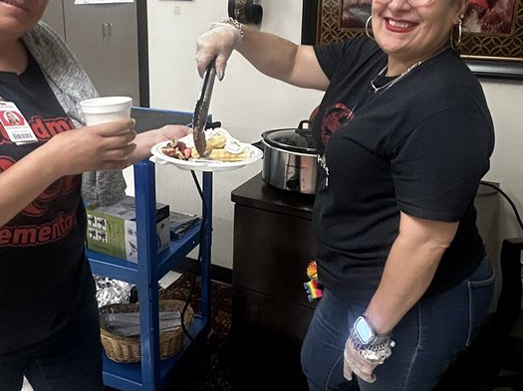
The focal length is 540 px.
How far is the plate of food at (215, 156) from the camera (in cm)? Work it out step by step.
Edge pixels: (149, 159), (252, 145)
Real size ≈ 29.6 cm
Size in the image = √((252 − 149)² + (159 − 145)²) = 104 px
Depth = focal length × real size / size in the image = 540 × 29.6 / 104 = 153.7 cm
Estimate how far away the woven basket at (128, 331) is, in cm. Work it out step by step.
Edge pixels: (100, 328), (194, 319)
Real size ≈ 32.6 cm
Size in the image = √((194 − 100)² + (328 − 319)²) = 94 px
Depth = focal length × real size / size in the image = 540 × 32.6 / 94 = 187.3 cm
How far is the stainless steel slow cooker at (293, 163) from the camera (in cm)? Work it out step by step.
Edge pixels: (301, 121), (302, 196)
Real size ≈ 24.3 cm
Size in the image = √((302 − 301)² + (196 − 121)²) = 75 px
Depth = focal length × real size / size in the image = 540 × 24.3 / 75 = 175.0 cm
